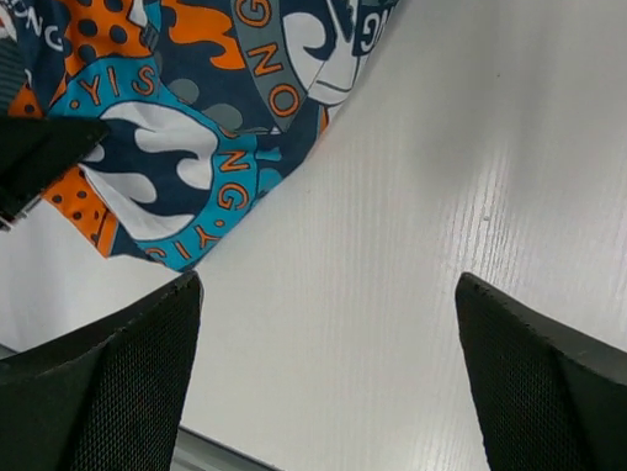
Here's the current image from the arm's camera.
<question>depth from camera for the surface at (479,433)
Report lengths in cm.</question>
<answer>31.5 cm</answer>
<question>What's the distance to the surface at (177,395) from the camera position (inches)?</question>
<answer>4.7 in</answer>
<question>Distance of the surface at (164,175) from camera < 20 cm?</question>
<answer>Nope</answer>
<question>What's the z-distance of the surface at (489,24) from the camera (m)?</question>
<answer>0.269 m</answer>
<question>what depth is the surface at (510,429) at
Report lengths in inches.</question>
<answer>4.1 in</answer>
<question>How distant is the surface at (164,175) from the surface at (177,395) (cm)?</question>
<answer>26.1 cm</answer>
